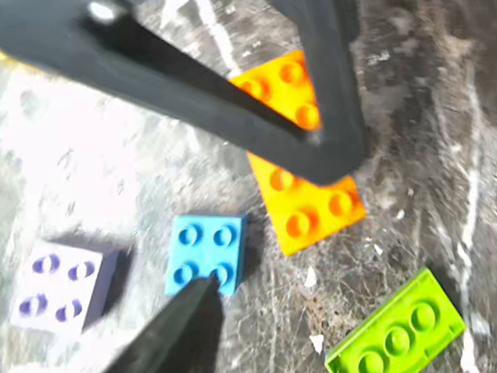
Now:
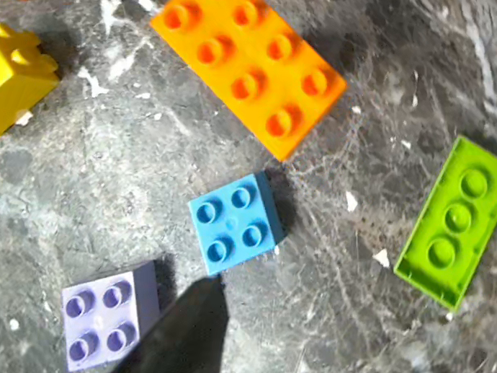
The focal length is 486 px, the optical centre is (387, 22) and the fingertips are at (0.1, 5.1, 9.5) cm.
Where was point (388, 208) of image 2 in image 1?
[340, 300]
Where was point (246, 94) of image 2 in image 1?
[280, 188]
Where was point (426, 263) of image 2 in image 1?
[354, 368]
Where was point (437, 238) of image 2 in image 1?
[372, 350]
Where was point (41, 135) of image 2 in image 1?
[68, 89]
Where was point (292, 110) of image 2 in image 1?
[312, 215]
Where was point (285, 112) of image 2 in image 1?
[305, 216]
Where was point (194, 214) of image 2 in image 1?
[176, 231]
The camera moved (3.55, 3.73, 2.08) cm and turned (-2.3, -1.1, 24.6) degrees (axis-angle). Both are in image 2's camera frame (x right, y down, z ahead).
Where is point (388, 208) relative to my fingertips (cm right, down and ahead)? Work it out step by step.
In image 1: (340, 300)
Lens distortion: small, but non-square pixels can throw off triangulation
Depth by eye ≈ 23.6 cm
Right of the camera ≈ 0.0 cm
Down from the camera ≈ 8.4 cm
From the fingertips = (right, down, depth) - fingertips = (0.0, 8.4, 23.6) - (0.1, 5.1, 9.5) = (-0.1, 3.3, 14.1) cm
Between the fingers? no
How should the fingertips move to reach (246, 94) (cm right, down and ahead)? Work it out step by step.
In image 1: (280, 188)
Lens distortion: small
With the camera's turn undone = (280, 188) rotated by (2.3, 1.1, -24.6) degrees = (364, 194)
Parallax in x = 364 - 246 = 118 px
Pixels from centre = 364 - 387 = -23 px
Depth = (focal length × move right - pixels from centre × move ahead) / parallax = (486 × 3.55 - (-23) × 2.08) / 118 = (1725.3 - (-47.84)) / 118 = 1773.14 / 118 = 15.0 cm
Right of the camera = (x - centre x) × depth / focal length = (246 - 387) × 15.0 / 486 = -4.4 cm
Down from the camera = (y - centre y) × depth / focal length = (94 - 22) × 15.0 / 486 = 2.2 cm
From the fingertips = (right, down, depth) - fingertips = (-4.4, 2.2, 15.0) - (0.1, 5.1, 9.5) = (-4.5, -2.9, 5.5) cm
Between the fingers? no
